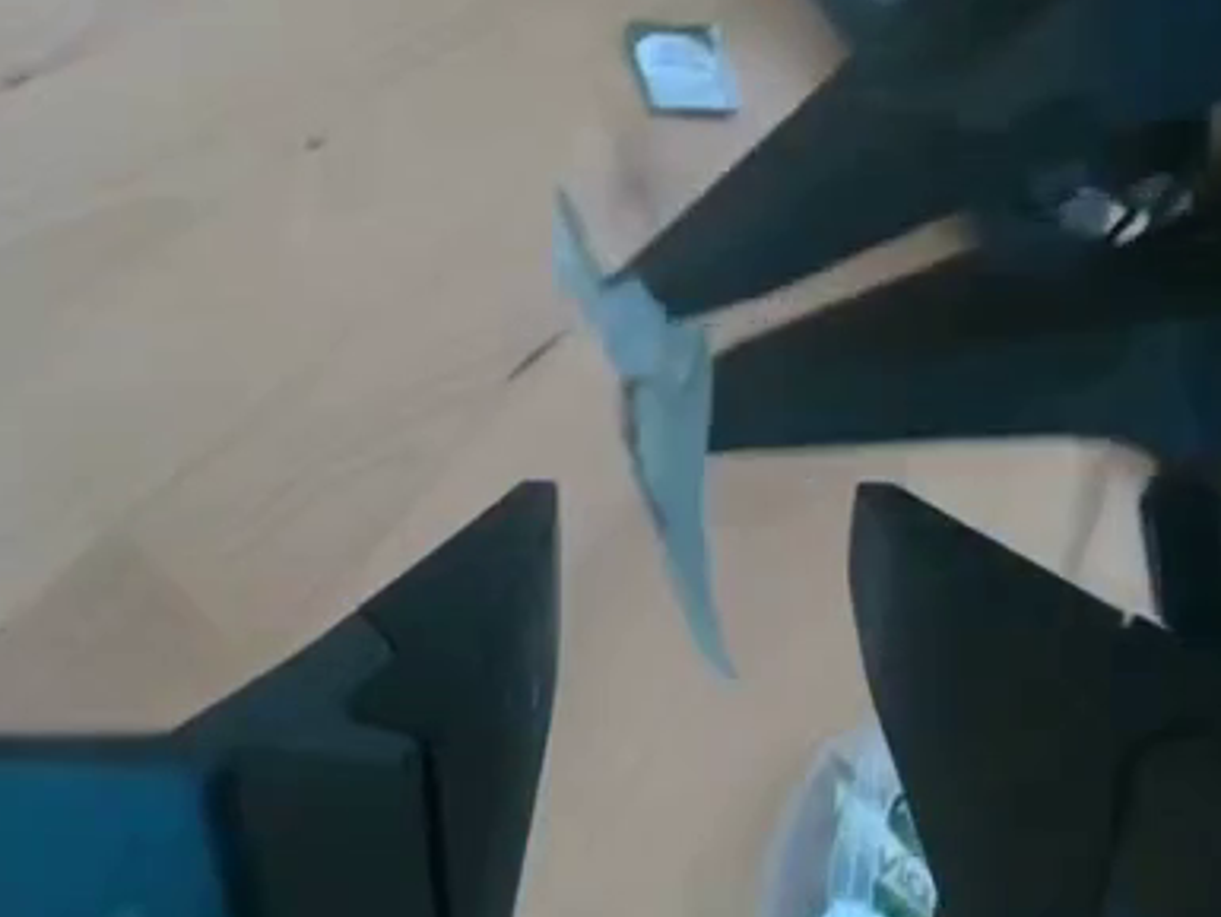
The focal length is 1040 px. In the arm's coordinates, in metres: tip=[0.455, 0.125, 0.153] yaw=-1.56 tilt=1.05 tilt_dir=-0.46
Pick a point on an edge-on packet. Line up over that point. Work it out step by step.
Edge-on packet: at (654, 436)
Where the gripper would land: (188, 771)
Gap right in the image ≈ -0.007 m (measured parallel to the ground, though from here the point appears right of the landing spot)
Gap up in the image ≈ 0.012 m
Image right, in the arm's axes = (cos(yaw), sin(yaw)) = (cos(-1.56), sin(-1.56)) = (0.011, -1.000)
Image up, in the arm's axes = (-sin(yaw), cos(yaw)) = (1.000, 0.011)
Move = gap right × image right + gap up × image up = -0.007 × (0.011, -1.000) + 0.012 × (1.000, 0.011) = (0.012, 0.007) m
New position = tip + move = (0.455, 0.125) + (0.012, 0.007) = (0.467, 0.132) m
Length of the move = √(0.012² + 0.007²) = 0.014 m
Lined up to begin with (within 0.02 m)? 0.014 < 0.02, so yes
